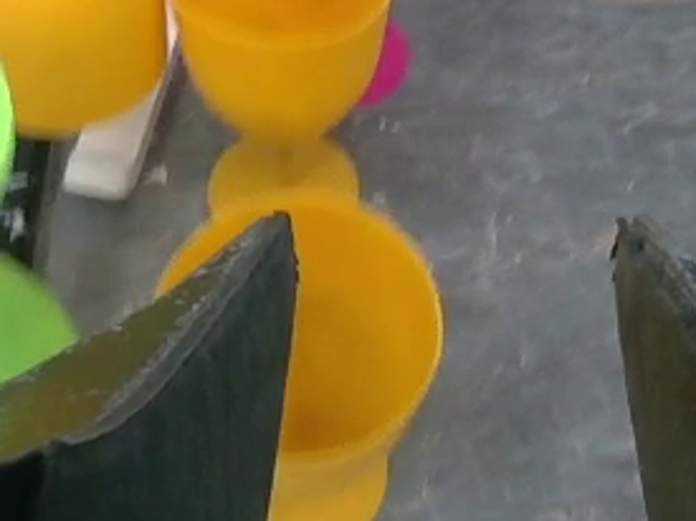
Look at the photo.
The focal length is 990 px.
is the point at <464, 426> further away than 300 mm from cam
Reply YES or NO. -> YES
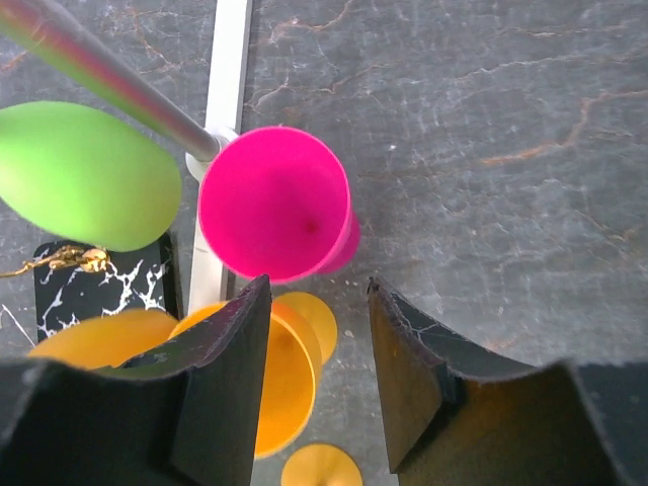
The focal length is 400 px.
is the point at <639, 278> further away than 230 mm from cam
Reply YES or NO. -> YES
